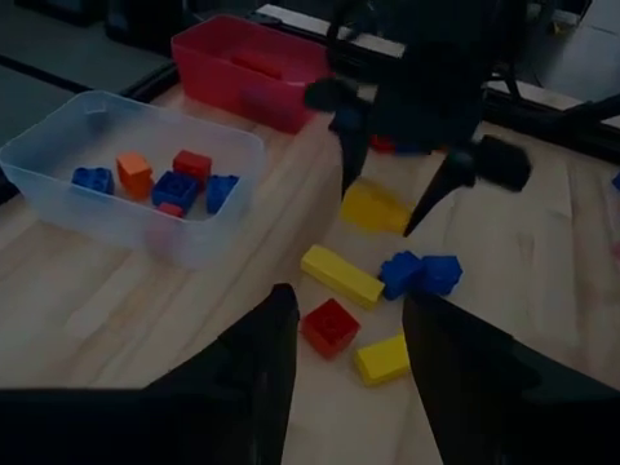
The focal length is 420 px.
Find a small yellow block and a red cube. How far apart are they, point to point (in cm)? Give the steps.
Small yellow block: at (382, 361), depth ≈ 30.9 cm
Red cube: at (331, 327), depth ≈ 31.3 cm
Gap across the image ≈ 4.5 cm
Depth gap = 31.3 - 30.9 = 0.4 cm
Distance = √(gap across the image² + depth gap²) = √(4.5² + 0.4²) = 4.5 cm
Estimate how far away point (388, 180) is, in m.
0.482
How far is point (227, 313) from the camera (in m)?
0.333
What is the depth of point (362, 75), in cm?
63.9
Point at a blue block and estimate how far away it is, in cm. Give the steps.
Location: (399, 275)
Edges: (385, 284), (419, 258)
Size in pixels = √((419 - 385)² + (284 - 258)²) = 43 px
Actual size ≈ 3.7 cm
Depth = focal length × actual size / size in pixels = 420 × 3.7 / 43 = 36.1 cm
